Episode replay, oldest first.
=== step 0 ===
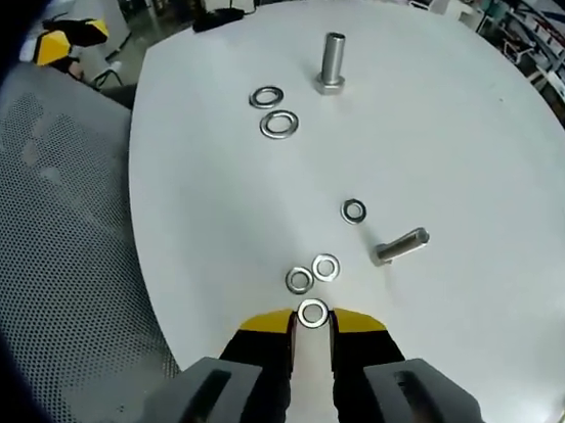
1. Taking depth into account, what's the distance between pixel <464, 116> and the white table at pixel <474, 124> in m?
0.018 meters.
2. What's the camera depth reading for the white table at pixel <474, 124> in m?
0.190 meters.
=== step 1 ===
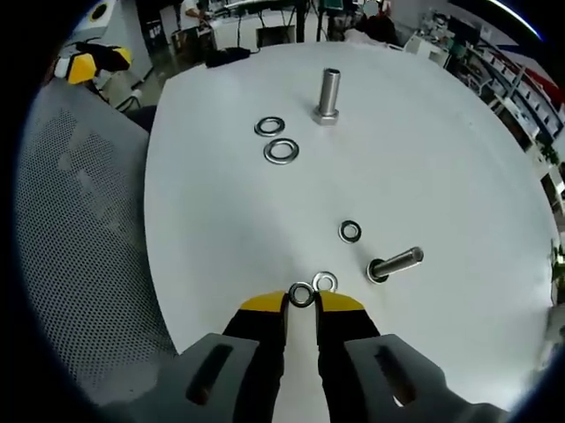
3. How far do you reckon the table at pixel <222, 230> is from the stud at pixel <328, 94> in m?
0.177 meters.
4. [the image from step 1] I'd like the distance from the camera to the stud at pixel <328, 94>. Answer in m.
0.175 meters.
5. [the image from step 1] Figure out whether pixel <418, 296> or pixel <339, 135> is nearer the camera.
Pixel <418, 296>.
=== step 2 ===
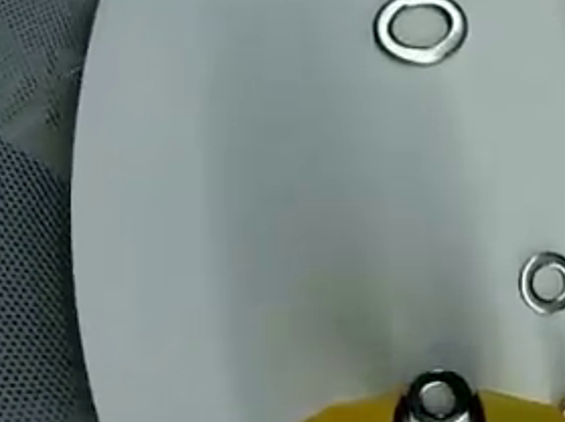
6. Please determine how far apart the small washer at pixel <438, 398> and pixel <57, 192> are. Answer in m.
0.201 meters.
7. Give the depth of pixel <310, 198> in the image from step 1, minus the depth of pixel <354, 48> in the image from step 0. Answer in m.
-0.081 meters.
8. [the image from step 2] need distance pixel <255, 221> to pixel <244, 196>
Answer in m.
0.010 meters.
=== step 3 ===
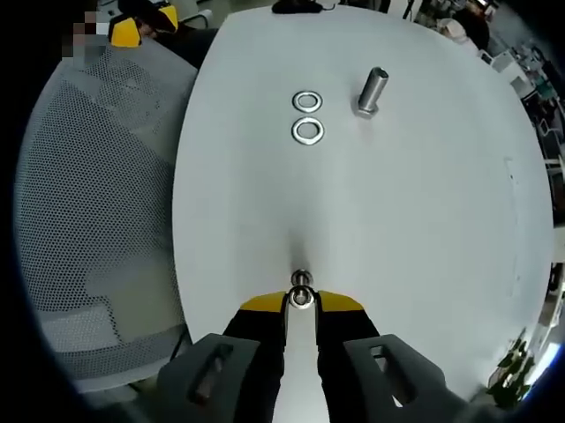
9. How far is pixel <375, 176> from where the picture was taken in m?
0.188 meters.
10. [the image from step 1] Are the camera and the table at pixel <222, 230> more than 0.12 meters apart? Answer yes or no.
Yes.
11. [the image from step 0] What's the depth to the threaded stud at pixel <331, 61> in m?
0.171 meters.
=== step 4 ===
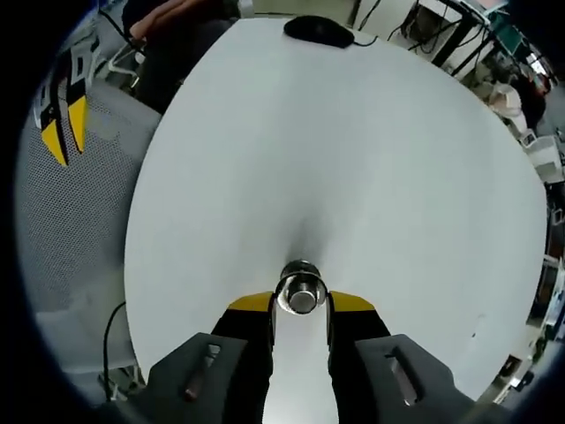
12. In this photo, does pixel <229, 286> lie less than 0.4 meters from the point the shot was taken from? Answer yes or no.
Yes.
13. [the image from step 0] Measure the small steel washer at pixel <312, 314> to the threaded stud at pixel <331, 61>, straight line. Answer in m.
0.215 meters.
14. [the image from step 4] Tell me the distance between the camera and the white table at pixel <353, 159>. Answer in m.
0.190 meters.
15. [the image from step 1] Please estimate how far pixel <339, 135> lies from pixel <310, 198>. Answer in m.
0.092 meters.
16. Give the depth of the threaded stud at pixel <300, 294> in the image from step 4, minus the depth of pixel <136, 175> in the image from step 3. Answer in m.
-0.051 meters.
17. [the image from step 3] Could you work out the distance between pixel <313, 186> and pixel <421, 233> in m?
0.137 meters.
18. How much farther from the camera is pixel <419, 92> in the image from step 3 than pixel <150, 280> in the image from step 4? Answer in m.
0.027 meters.
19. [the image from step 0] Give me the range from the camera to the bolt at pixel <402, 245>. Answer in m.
0.104 meters.
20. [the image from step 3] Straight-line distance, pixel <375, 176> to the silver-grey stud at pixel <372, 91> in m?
0.094 meters.
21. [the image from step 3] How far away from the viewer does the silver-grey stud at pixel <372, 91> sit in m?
0.155 meters.
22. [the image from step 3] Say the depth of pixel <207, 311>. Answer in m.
0.176 meters.
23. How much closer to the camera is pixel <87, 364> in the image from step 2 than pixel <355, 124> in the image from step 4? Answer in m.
0.029 meters.
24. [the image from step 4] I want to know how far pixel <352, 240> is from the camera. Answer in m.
0.182 meters.
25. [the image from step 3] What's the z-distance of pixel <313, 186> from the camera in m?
0.188 meters.
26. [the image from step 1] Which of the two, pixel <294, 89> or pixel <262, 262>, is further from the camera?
Pixel <294, 89>.
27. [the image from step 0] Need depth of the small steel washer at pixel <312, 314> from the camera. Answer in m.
0.111 meters.
